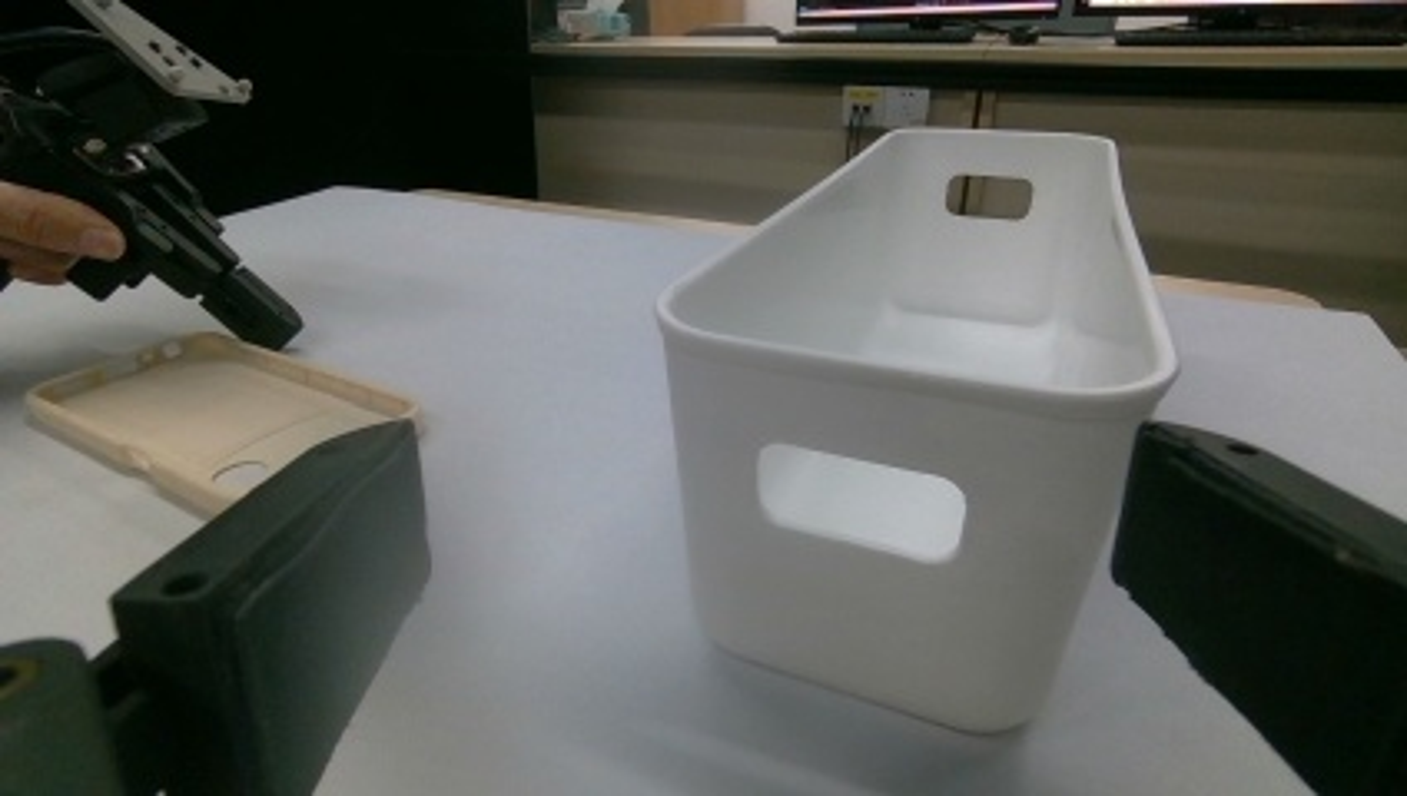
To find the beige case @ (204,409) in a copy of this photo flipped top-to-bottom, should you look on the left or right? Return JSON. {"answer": "left"}
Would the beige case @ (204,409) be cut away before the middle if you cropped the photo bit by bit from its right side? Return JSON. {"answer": "no"}
